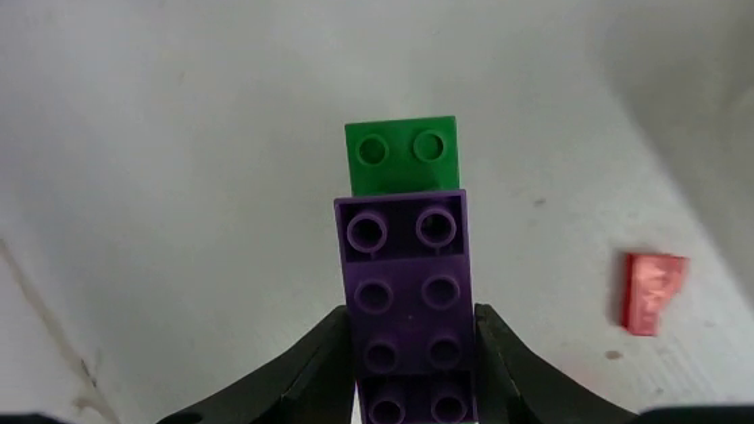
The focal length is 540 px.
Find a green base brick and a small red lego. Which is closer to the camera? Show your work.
Green base brick: at (410, 155), depth: about 14.7 cm
Small red lego: at (656, 274), depth: about 20.4 cm
Depths: 14.7 < 20.4
Closer: green base brick
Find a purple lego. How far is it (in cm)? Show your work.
Pixel: (403, 243)
Endpoints: (399, 195), (415, 423)
Apparent span = sqrt((415 - 399)^2 + (423 - 195)^2) = 229 px
Physical span: about 6.1 cm
Distance from the camera = focal length * physical span / apparent span = 540 * 6.1 / 229 = 14.4 cm
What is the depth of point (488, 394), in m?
0.10
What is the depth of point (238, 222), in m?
0.23
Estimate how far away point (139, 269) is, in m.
0.23
